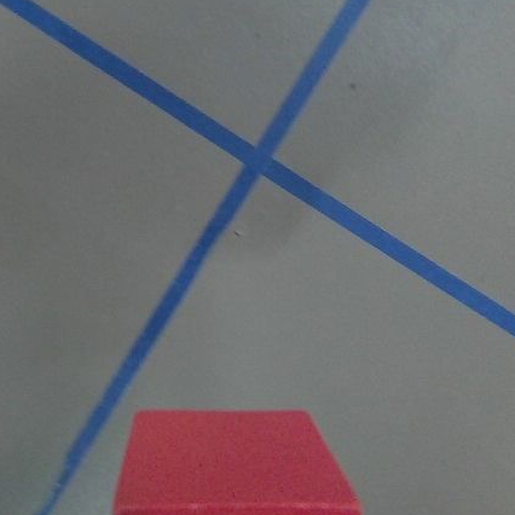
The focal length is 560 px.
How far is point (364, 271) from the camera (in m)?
0.303
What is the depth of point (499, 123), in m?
0.287
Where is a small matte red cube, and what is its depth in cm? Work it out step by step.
Location: (215, 480)
Opposite edges: (120, 480), (347, 480)
Span in pixels = 347 - 120 = 227 px
Physical span ≈ 5.0 cm
Distance from the camera = focal length · physical span / span in pixels = 560 · 5.0 / 227 = 12.3 cm
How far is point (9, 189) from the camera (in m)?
0.305
